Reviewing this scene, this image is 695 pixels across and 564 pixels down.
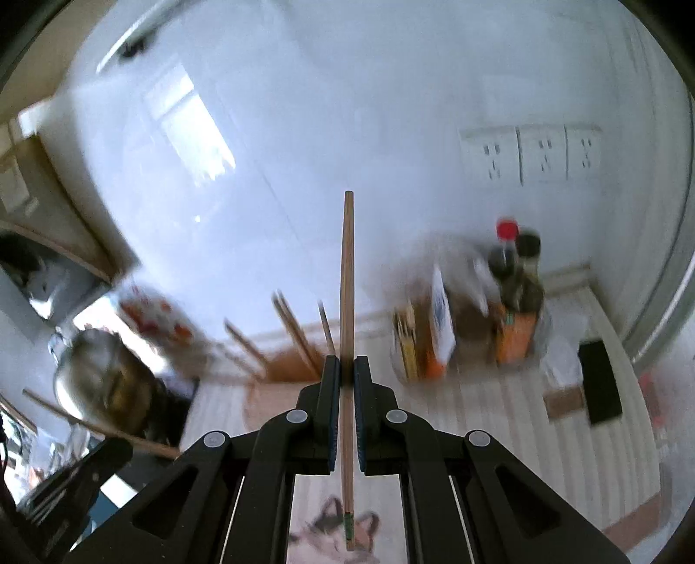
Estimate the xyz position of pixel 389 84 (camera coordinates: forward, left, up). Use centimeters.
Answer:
(23.7, -5.0, 24.4)

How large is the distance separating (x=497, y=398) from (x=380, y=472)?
15.52 inches

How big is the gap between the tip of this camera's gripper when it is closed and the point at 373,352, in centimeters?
40.0

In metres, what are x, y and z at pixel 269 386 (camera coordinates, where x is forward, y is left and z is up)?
(0.297, 0.091, -0.109)

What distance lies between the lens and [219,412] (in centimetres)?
53.3

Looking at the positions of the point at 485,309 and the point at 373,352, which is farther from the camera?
the point at 373,352

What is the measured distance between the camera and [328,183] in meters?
0.340

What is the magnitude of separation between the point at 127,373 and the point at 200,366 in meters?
0.237

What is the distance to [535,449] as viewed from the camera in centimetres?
27.5

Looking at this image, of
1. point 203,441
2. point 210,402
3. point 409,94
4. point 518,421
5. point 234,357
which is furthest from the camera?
point 234,357

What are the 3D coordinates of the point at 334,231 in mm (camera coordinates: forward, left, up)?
(395, 17, 96)

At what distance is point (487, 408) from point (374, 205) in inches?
14.14

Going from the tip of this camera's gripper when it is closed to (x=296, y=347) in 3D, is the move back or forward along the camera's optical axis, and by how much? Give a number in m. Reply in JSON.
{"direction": "forward", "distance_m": 0.183}

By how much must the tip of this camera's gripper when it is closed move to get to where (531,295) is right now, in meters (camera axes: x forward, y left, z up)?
(0.150, -0.232, 0.036)

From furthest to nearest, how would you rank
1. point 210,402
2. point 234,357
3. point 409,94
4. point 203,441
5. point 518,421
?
point 234,357 > point 210,402 > point 518,421 > point 409,94 > point 203,441

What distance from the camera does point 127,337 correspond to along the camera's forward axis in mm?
702

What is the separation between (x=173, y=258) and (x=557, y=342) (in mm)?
723

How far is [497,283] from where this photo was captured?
31.4cm

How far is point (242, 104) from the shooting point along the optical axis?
0.838 feet

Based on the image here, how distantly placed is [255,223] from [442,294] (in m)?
0.292

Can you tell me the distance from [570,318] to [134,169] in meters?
0.818

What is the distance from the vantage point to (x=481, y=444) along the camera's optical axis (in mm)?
62

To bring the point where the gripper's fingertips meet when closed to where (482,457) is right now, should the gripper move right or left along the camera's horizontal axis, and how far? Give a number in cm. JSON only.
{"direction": "right", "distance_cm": 3.6}

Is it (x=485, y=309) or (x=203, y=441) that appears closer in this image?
(x=203, y=441)

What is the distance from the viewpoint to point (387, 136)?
11.29 inches

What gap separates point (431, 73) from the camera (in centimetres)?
22.1

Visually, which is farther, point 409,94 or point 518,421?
point 518,421
